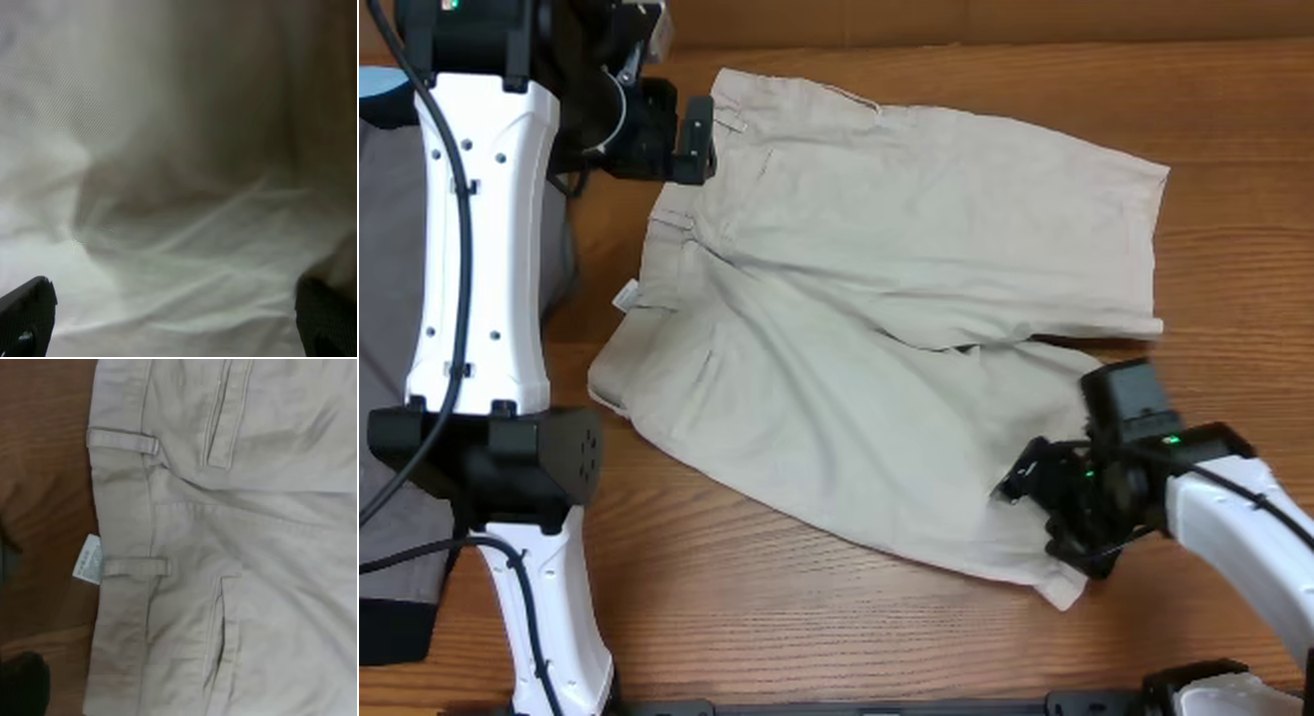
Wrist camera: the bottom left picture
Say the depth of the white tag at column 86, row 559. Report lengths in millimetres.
I'd estimate 343 mm.
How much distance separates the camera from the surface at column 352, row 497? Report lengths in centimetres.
The camera is 33.6 cm from the surface at column 352, row 497.
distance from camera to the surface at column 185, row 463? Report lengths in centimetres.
Roughly 33.1 cm.
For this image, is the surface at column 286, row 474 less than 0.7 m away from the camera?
yes
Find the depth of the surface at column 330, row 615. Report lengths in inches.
The surface at column 330, row 615 sits about 13.9 in away.
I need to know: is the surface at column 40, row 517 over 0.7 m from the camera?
no
